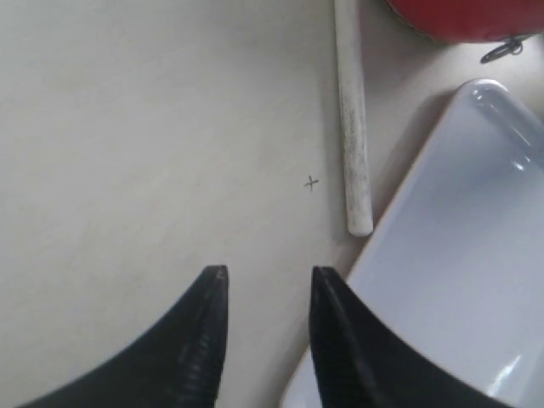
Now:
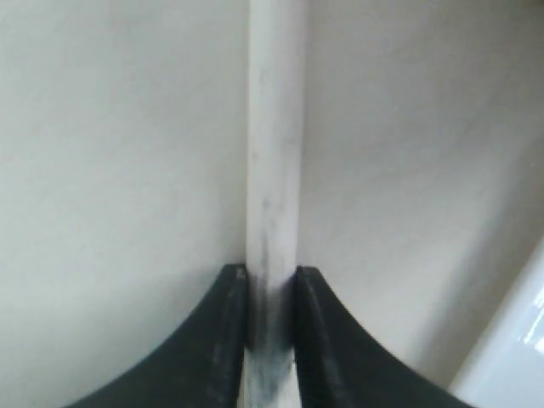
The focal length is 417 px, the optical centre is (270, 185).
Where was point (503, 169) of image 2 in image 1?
[416, 101]
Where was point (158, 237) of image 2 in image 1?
[266, 94]
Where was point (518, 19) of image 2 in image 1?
[423, 38]
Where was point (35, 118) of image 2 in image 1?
[226, 19]
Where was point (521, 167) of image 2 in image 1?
[422, 102]
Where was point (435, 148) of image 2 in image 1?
[390, 84]
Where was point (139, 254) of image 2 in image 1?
[255, 101]
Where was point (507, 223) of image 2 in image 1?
[416, 128]
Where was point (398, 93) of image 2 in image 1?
[378, 55]
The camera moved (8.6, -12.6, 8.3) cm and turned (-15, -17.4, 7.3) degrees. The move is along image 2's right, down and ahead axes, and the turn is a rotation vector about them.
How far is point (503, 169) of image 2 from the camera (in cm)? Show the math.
In image 1: (416, 101)
Lens distortion: small
Corrected for the turn = (416, 101) rotated by (15, 17.4, -7.3) degrees = (585, -85)
Parallax in y = -85 - 169 = -254 px
Pixels from centre = -85 - 185 = -270 px
Depth = (focal length * move down - pixels from centre * move ahead) / parallax = (417 * (-12.6) - (-270) * 8.3) / (-254) = (-5254.2 - (-2241)) / (-254) = -3013.2 / (-254) = 11.9 cm
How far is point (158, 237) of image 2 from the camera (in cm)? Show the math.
In image 1: (266, 94)
Lens distortion: small
Corrected for the turn = (266, 94) rotated by (15, 17.4, -7.3) degrees = (382, -45)
Parallax in y = -45 - 237 = -282 px
Pixels from centre = -45 - 185 = -230 px
Depth = (focal length * move down - pixels from centre * move ahead) / parallax = (417 * (-12.6) - (-230) * 8.3) / (-282) = (-5254.2 - (-1909)) / (-282) = -3345.2 / (-282) = 11.9 cm
